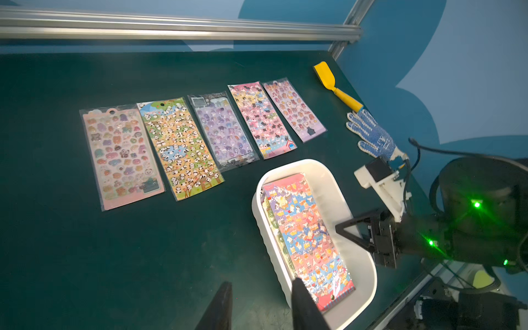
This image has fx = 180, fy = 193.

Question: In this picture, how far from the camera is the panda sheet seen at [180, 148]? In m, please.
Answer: Roughly 0.377 meters from the viewpoint.

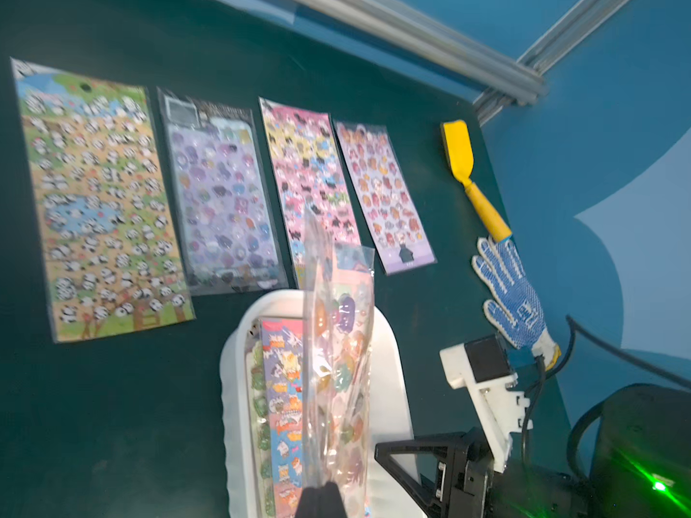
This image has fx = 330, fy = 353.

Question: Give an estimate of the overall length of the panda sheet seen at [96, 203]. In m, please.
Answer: About 0.216 meters, I think.

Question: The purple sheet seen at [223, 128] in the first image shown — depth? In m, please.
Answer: Around 0.425 meters.

